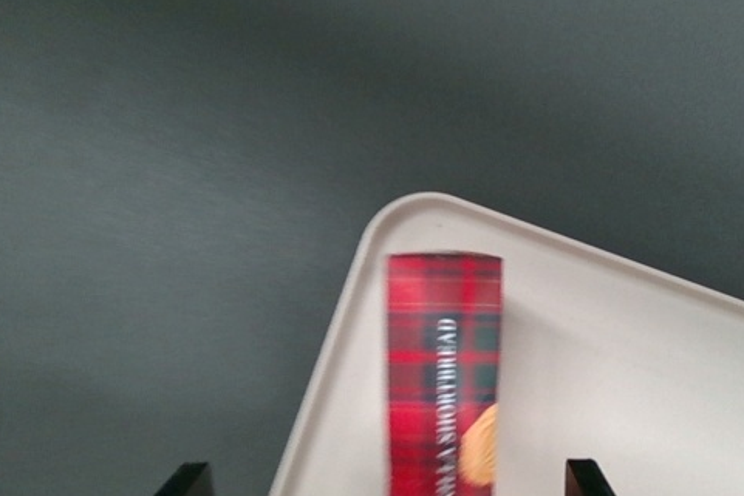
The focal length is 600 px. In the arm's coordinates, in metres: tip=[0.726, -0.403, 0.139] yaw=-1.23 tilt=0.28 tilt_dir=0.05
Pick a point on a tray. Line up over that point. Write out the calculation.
Tray: pixel (743, 427)
Going straight down, the gripper lands at: (384, 441)
Error right in the image ≈ 0.185 m
Error up in the image ≈ -0.015 m (measured parallel to the ground, though from here the point appears above the landing spot)
Image right, in the arm's axes = (cos(yaw), sin(yaw)) = (cos(-1.23), sin(-1.23)) = (0.334, -0.942)
Image up, in the arm's axes = (-sin(yaw), cos(yaw)) = (0.942, 0.334)
Move = error right * image right + error up * image up = 0.185 * (0.334, -0.942) + (-0.015) * (0.942, 0.334) = (0.048, -0.179) m
Target = tip + move = (0.726, -0.403) + (0.048, -0.179) = (0.774, -0.582) m
Distance to move = sqrt(0.048^2 + (-0.179)^2) = 0.185 m
Already lined up (within 0.02 m)? 0.185 >= 0.02, so no
